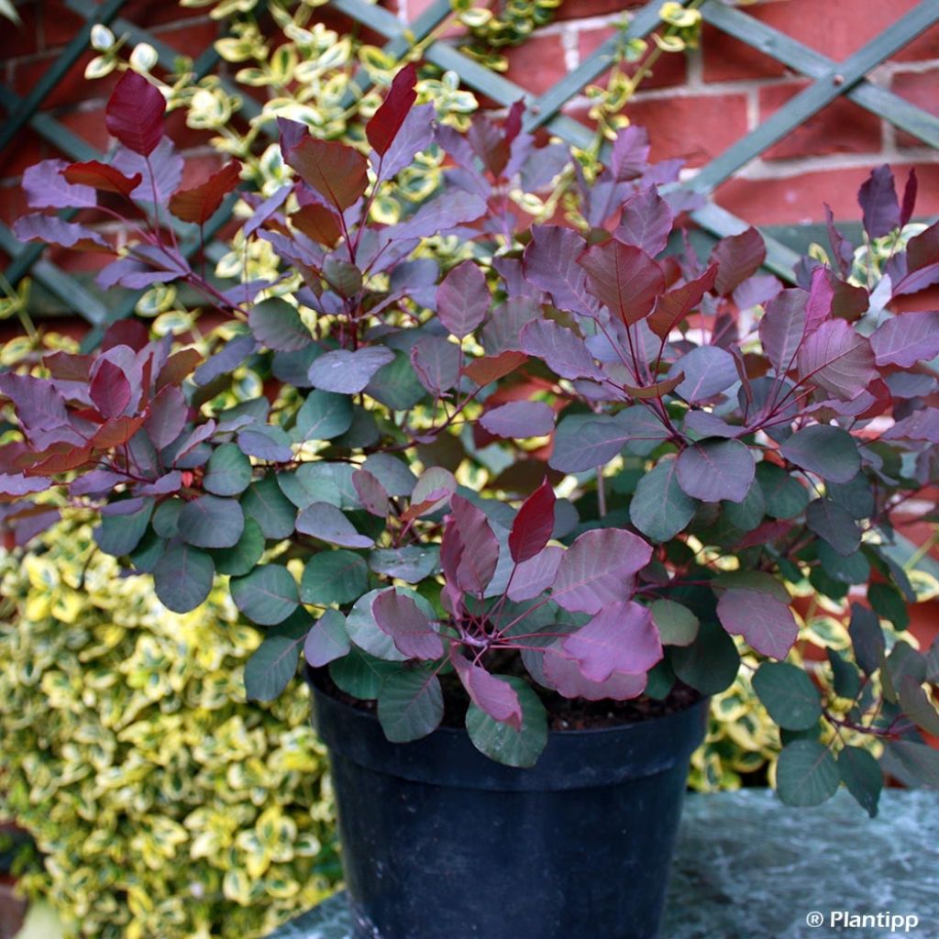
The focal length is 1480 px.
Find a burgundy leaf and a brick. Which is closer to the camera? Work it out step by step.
Burgundy leaf: at (616, 642), depth ≈ 74.9 cm
Brick: at (688, 124), depth ≈ 148.3 cm
Comparison: 74.9 < 148.3
Answer: burgundy leaf
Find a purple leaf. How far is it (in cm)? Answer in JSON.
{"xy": [582, 686], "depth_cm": 79.1}
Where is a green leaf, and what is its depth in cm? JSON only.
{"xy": [506, 734], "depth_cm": 83.8}
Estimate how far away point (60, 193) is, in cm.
94.5
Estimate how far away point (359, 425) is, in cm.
95.3
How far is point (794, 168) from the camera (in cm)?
143.5
